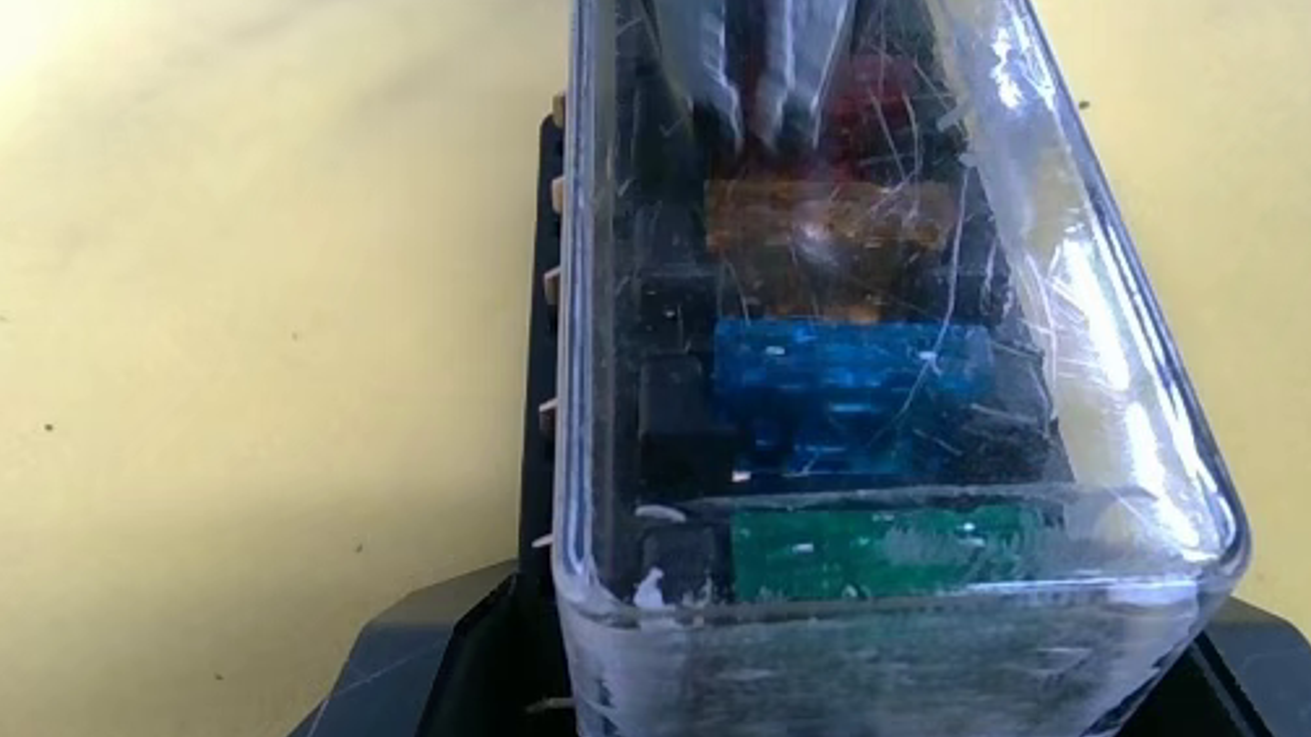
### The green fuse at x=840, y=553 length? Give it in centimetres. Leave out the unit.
1.8

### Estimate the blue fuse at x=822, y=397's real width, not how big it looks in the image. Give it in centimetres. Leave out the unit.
1.8

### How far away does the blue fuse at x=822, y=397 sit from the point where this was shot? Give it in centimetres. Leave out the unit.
7.3

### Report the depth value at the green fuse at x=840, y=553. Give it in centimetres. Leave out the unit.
6.2

